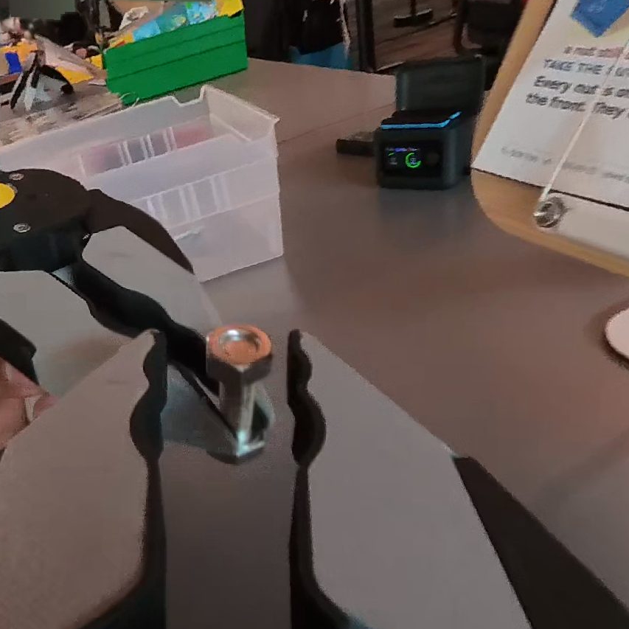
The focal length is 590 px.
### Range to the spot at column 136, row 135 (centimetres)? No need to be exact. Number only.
58

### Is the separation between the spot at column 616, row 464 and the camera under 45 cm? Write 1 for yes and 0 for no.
1

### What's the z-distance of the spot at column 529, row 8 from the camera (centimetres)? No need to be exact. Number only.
30

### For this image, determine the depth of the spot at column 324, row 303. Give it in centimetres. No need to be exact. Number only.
40

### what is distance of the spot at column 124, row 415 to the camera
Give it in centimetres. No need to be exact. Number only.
10

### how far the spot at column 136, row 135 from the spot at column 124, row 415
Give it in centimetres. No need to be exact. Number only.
54

